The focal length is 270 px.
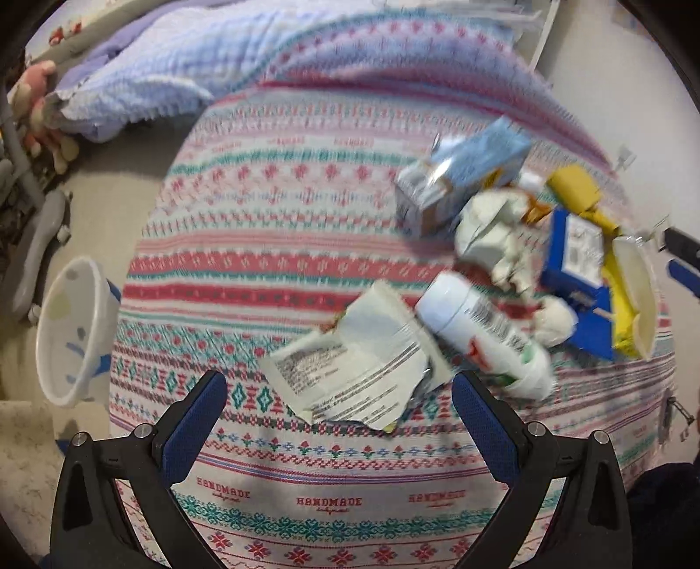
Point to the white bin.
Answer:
[70, 324]

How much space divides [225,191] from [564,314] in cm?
27.4

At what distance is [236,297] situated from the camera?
0.158 m

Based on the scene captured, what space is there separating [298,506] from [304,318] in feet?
0.365

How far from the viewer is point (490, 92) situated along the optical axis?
0.737 feet

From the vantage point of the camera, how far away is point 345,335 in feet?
0.496

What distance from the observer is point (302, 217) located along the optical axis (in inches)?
7.12

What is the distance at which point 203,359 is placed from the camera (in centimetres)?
14.3

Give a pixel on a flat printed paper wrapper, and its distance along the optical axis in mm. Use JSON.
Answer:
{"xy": [350, 373], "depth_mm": 144}

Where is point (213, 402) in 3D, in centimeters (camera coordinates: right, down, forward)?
(-5.0, 4.2, 9.0)

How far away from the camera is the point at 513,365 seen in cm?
11.9

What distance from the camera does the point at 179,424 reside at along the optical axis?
6.5cm

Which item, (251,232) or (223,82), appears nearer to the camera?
(251,232)

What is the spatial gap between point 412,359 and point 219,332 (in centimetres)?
11.5

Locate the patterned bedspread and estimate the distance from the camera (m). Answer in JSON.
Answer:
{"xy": [271, 228], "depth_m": 0.177}

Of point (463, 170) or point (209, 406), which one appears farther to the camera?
point (463, 170)

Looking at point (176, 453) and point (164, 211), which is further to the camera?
point (164, 211)

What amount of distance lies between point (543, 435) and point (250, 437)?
0.455 ft

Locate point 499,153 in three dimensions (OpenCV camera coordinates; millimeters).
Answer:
(94, -85, 125)

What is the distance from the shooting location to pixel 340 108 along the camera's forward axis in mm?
235
